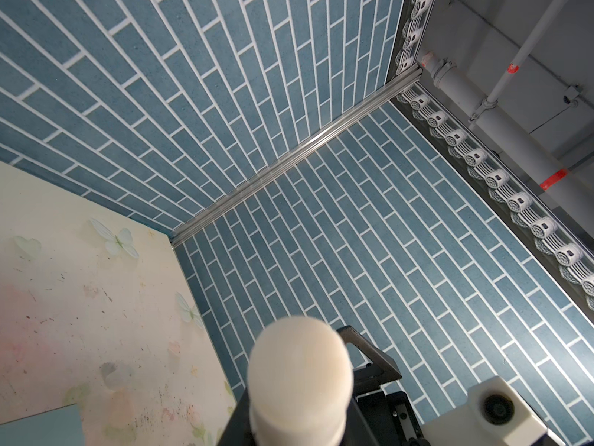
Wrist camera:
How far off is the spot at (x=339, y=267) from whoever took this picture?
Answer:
0.705 metres
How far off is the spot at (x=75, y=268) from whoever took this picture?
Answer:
0.403 metres
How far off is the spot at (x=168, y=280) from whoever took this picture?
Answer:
0.630 metres
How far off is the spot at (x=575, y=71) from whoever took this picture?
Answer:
2.120 metres
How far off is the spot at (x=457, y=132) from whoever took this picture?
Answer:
0.764 metres
